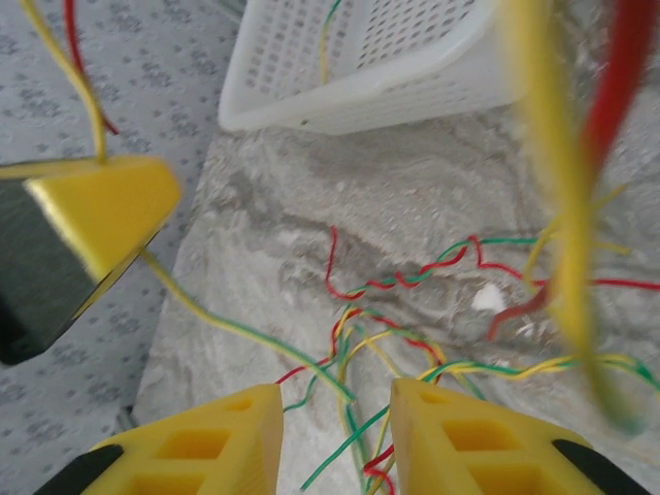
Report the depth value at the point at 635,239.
approx. 0.188 meters
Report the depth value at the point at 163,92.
approx. 0.661 meters
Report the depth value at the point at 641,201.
approx. 0.190 meters
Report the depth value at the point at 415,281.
approx. 0.266 meters
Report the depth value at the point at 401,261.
approx. 0.292 meters
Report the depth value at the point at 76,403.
approx. 0.625 meters
